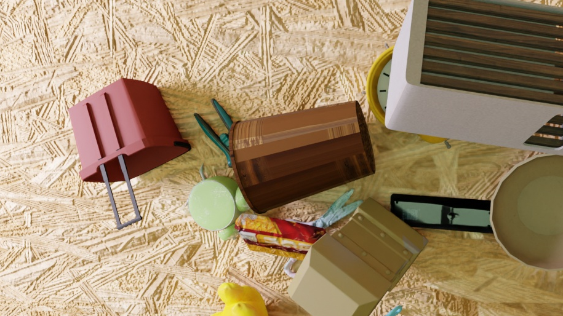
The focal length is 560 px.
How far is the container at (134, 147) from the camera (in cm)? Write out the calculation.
Opposite edges: (73, 105), (139, 221)
Actual size ≈ 19.8 cm
Size in the image = √((139 - 73)² + (221 - 105)²) = 133 px
Depth = focal length · actual size / size in the image = 560 · 19.8 / 133 = 83.4 cm
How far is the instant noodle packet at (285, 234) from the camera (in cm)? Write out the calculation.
Opposite edges: (235, 221), (320, 238)
Actual size ≈ 12.3 cm
Size in the image = √((320 - 235)² + (238 - 221)²) = 87 px
Depth = focal length · actual size / size in the image = 560 · 12.3 / 87 = 79.2 cm
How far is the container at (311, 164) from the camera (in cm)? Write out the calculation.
Opposite edges: (233, 171), (370, 137)
Actual size ≈ 19.1 cm
Size in the image = √((370 - 233)² + (171 - 137)²) = 141 px
Depth = focal length · actual size / size in the image = 560 · 19.1 / 141 = 75.9 cm
